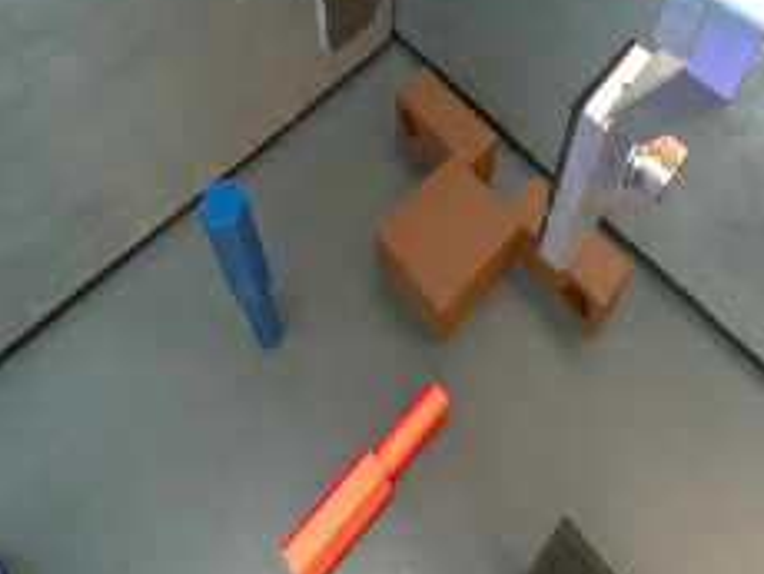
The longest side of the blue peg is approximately 96 mm.
